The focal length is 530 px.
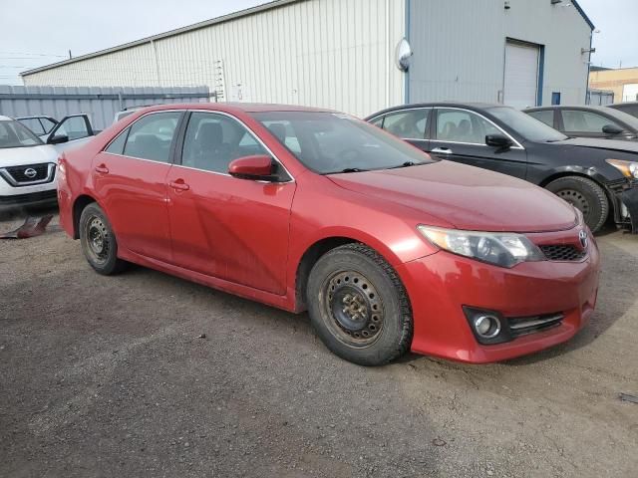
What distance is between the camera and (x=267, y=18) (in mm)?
16312

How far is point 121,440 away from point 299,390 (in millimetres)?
924

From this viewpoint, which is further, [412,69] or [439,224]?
[412,69]

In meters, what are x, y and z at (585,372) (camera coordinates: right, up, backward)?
(1.51, -0.76, -2.99)

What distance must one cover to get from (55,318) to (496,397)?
3173mm

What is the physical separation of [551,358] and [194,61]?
19080 millimetres

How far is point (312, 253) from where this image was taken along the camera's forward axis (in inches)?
127

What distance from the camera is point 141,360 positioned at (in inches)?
128

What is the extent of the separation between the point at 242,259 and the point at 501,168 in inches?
151

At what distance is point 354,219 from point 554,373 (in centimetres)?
144

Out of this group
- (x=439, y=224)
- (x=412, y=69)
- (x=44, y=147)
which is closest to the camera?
(x=439, y=224)

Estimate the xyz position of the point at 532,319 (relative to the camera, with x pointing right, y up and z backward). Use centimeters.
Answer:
(114, -43, -280)

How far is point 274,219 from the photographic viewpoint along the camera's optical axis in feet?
10.9

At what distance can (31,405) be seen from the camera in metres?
2.77

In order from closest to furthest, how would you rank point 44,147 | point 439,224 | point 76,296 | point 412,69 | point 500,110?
point 439,224 < point 76,296 < point 500,110 < point 44,147 < point 412,69

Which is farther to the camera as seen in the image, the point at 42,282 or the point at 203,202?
the point at 42,282

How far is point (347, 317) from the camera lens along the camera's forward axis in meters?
3.11

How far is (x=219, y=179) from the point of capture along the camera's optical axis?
3.66 m

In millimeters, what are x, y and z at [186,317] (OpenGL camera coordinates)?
(-985, -583, -3926)

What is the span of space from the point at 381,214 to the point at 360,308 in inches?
22.1

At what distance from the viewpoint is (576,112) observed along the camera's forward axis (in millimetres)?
8008

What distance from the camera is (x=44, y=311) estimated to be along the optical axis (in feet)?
13.5

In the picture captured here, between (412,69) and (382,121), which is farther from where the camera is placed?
(412,69)
